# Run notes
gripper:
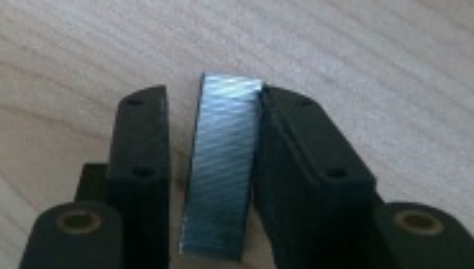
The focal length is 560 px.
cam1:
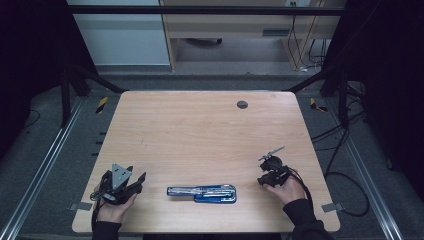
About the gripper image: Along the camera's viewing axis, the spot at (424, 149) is 11.9 cm out.
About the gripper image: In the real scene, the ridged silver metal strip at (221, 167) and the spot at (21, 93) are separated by 4.8 cm, point to point.
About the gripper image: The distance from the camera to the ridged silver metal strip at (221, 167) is 9.6 cm.
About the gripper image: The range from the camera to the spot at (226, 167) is 9.6 cm.
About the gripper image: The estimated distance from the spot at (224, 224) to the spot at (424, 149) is 4.6 cm.
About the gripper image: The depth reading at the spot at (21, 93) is 11.4 cm.
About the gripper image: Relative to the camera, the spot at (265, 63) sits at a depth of 11.7 cm.
